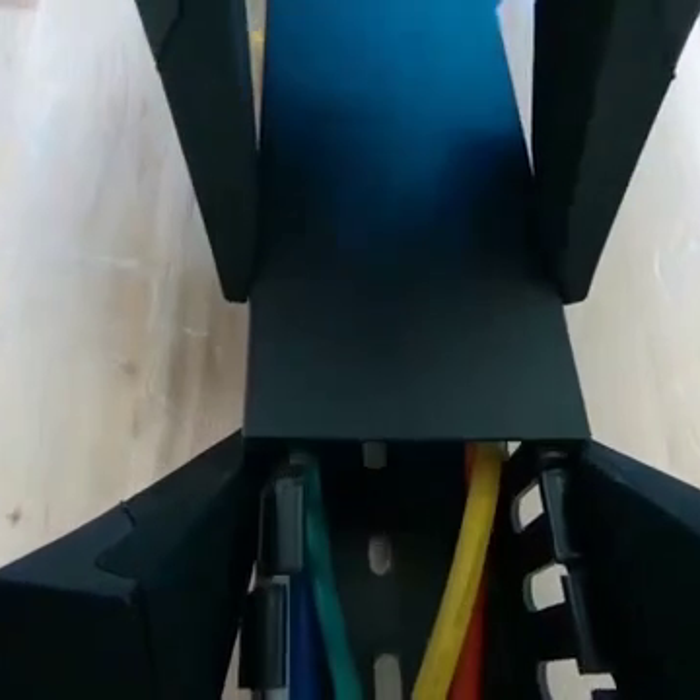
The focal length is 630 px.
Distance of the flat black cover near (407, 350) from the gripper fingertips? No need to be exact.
24 mm.
